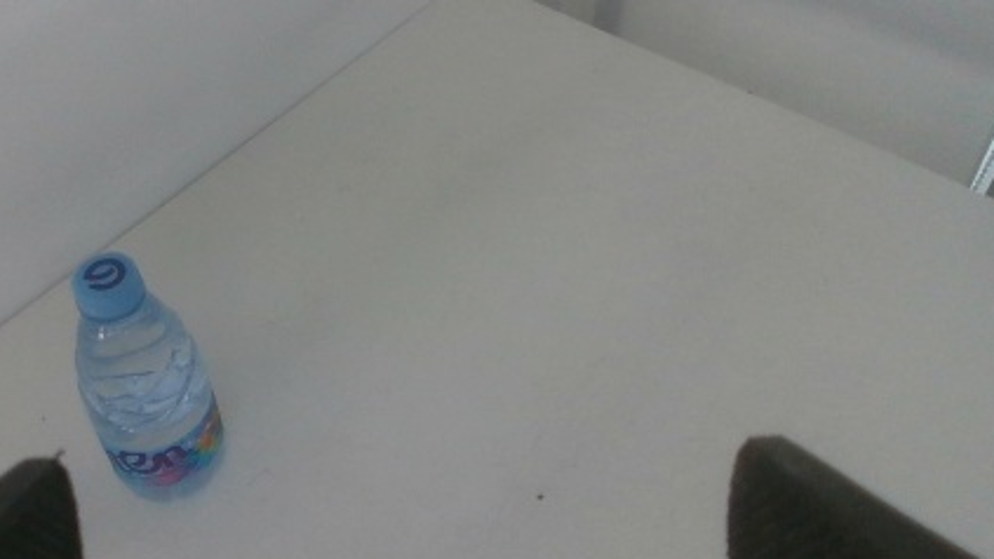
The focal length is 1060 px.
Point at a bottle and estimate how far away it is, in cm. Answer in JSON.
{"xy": [142, 372], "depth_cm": 53.0}
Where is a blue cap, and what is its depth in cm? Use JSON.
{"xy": [104, 280], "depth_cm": 49.3}
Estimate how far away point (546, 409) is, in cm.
62.9
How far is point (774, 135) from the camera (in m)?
0.760
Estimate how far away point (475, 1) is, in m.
0.906
